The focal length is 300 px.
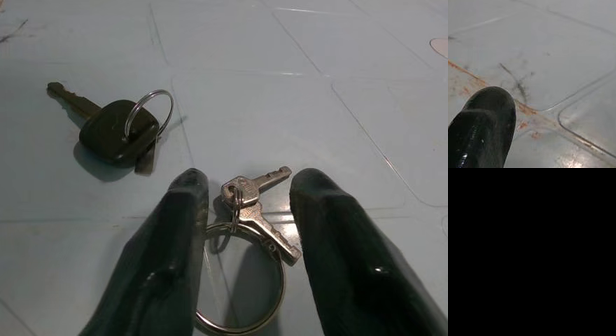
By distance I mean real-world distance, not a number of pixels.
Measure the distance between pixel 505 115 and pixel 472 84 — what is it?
0.286ft

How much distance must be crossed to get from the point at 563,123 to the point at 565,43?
0.087 metres

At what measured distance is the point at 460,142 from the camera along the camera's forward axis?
2.77 inches

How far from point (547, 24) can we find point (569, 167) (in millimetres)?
147

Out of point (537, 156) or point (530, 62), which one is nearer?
point (537, 156)

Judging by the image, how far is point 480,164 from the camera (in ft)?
0.228

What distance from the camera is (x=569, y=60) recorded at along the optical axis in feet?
0.667

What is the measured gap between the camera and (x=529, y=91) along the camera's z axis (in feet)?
0.574

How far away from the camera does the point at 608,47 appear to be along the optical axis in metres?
0.221

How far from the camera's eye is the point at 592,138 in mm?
146

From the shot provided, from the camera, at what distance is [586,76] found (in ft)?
0.620

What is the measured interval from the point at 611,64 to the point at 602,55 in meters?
0.013

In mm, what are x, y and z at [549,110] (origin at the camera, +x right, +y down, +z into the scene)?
(10, 14, 163)

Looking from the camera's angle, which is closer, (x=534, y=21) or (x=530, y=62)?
(x=530, y=62)

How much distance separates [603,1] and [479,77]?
176 millimetres

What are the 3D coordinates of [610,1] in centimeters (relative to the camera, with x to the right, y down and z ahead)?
(8.2, -8.7, 30.1)

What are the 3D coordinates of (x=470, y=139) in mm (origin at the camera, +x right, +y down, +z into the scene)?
(-15, 13, 71)

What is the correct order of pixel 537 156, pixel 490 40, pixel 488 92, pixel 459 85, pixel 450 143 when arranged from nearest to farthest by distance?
pixel 450 143, pixel 488 92, pixel 537 156, pixel 459 85, pixel 490 40

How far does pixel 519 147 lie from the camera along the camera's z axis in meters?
0.141

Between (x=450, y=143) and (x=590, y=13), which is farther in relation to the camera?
(x=590, y=13)

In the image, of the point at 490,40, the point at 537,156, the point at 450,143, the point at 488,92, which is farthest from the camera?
the point at 490,40

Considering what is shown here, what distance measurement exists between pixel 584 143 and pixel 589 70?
0.066m

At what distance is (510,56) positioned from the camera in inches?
8.13
